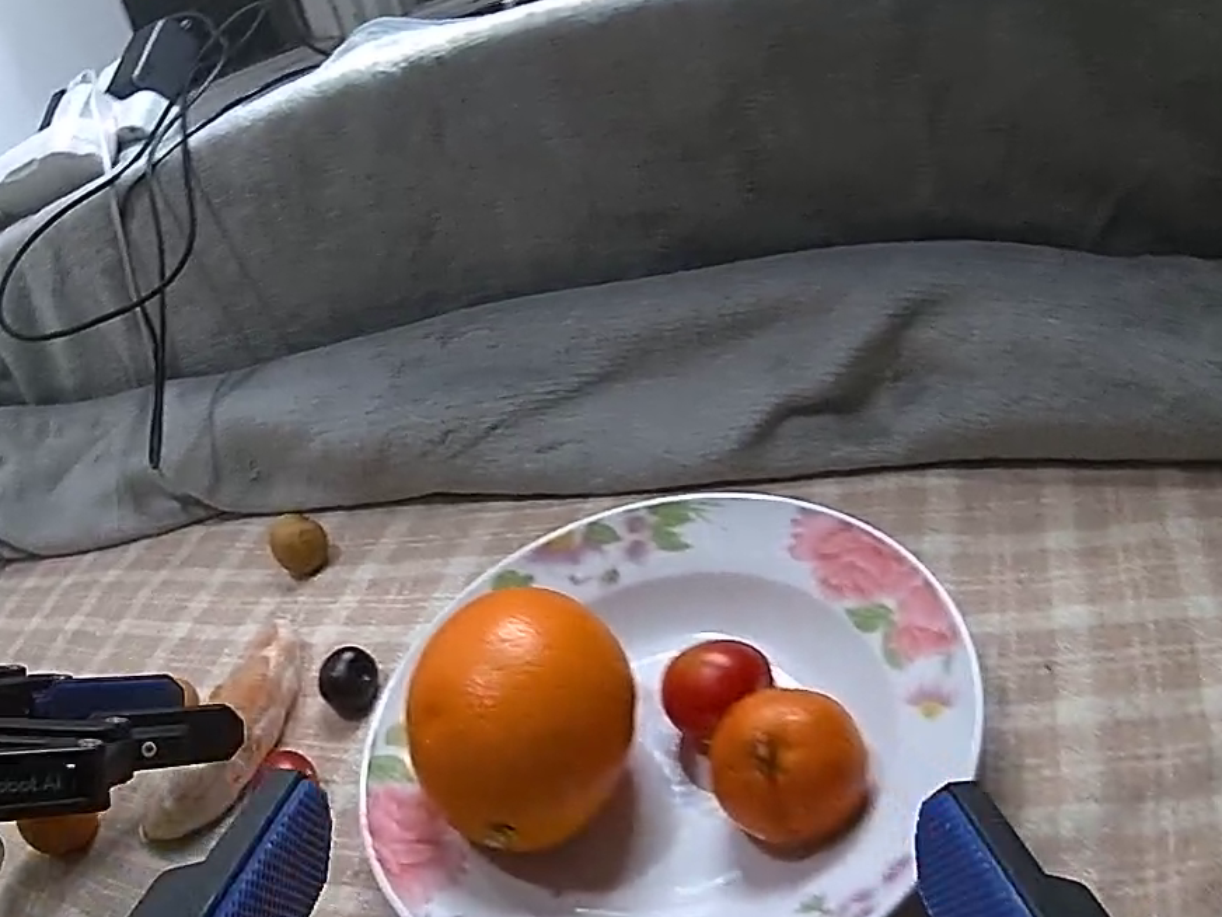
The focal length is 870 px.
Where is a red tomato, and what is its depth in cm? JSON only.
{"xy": [716, 673], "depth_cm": 24.0}
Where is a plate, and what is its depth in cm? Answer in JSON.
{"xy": [662, 907], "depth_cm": 21.4}
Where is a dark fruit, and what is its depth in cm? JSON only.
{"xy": [349, 673], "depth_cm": 30.6}
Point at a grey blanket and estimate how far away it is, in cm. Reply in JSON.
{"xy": [942, 351], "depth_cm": 30.7}
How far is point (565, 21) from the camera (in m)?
0.295
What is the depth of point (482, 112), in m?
0.327
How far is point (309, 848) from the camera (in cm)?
10.6
